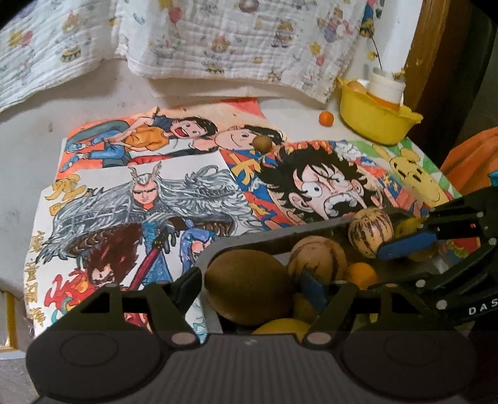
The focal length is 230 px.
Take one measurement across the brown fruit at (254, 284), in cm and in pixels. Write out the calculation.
Actual size: about 5.9 cm
Endpoints: (208, 298), (288, 275)
Size in the image = sqrt((288 - 208)^2 + (298 - 275)^2) = 83 px
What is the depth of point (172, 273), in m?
0.186
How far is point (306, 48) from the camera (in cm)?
36.2
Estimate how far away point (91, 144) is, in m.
0.287
